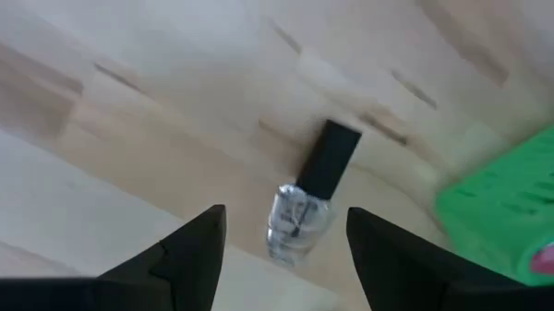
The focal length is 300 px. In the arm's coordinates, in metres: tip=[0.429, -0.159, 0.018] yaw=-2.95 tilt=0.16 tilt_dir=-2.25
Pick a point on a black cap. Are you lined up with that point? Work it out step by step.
Black cap: at (330, 159)
Spot straight below the gripper: (276, 197)
Offset right in the image ≈ 0.022 m
Offset up in the image ≈ 0.017 m
Image right, in the arm's axes = (cos(yaw), sin(yaw)) = (cos(-2.95), sin(-2.95)) = (-0.982, -0.190)
Image up, in the arm's axes = (-sin(yaw), cos(yaw)) = (0.190, -0.982)
Move = offset right × image right + offset up × image up = 0.022 × (-0.982, -0.190) + 0.017 × (0.190, -0.982) = (-0.018, -0.021) m
Goal = tip + move = (0.429, -0.159) + (-0.018, -0.021) = (0.411, -0.180) m
Distance to move = √((-0.018)² + (-0.021)²) = 0.028 m
Lined up (within 0.02 m)? 0.028 ≥ 0.02, so no
